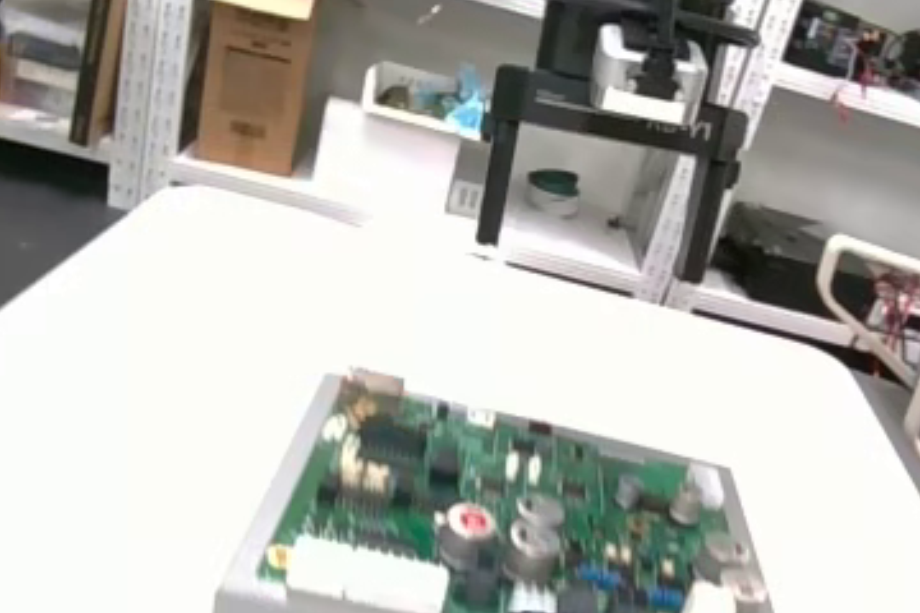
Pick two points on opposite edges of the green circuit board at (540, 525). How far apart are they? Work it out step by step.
True size ≈ 16.3 cm
Opposite edges: (301, 473), (708, 562)
Apparent size = √((708 − 301)² + (562 − 473)²) = 417 px
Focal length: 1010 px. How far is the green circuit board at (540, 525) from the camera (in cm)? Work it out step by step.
Depth = focal length × true size ÷ apparent size = 1010 × 16.3 ÷ 417 = 39.5 cm
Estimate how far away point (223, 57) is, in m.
2.496
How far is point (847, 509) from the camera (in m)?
0.819
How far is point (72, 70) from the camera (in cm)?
259.0
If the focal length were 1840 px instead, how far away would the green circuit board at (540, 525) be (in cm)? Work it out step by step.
Depth = focal length × true size ÷ apparent size = 1840 × 16.3 ÷ 417 = 71.9 cm
